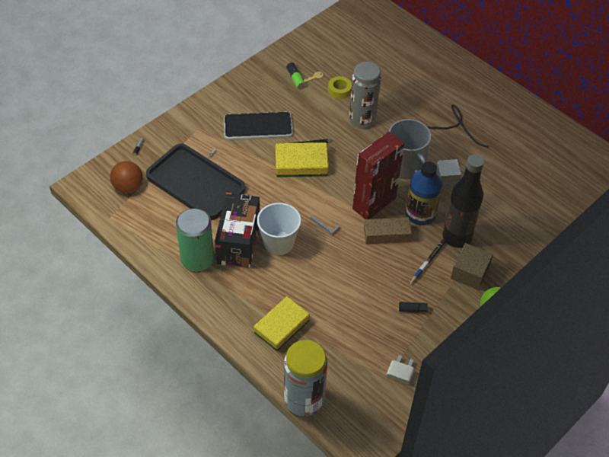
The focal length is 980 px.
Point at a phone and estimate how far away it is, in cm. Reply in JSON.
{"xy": [257, 126], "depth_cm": 213.2}
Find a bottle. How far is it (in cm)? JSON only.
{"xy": [464, 205], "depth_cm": 184.8}
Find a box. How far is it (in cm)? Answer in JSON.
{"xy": [237, 230], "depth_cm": 187.0}
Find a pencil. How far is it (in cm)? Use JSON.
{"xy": [428, 260], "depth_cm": 192.4}
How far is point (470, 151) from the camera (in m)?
2.111
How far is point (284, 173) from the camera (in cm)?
204.6
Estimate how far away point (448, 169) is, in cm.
202.3
